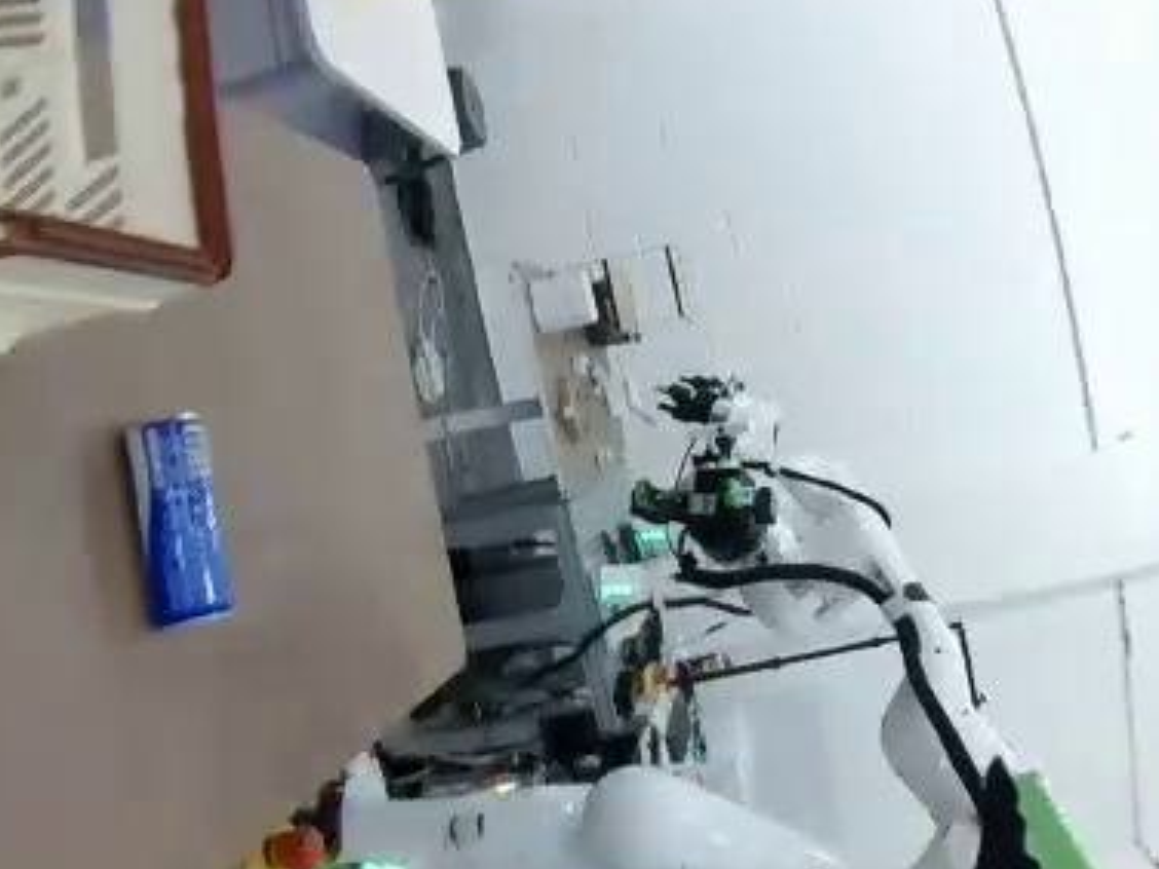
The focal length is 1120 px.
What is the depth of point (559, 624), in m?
2.851
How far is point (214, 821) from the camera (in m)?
0.708
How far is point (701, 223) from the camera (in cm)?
451.2
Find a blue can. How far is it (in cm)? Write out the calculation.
Pixel: (186, 568)
Edges: (162, 420), (194, 621)
Apparent size = sqrt((194 - 162)**2 + (621 - 420)**2) = 204 px
Actual size ~ 12.9 cm
Depth = focal length * actual size / apparent size = 1120 * 12.9 / 204 = 70.8 cm
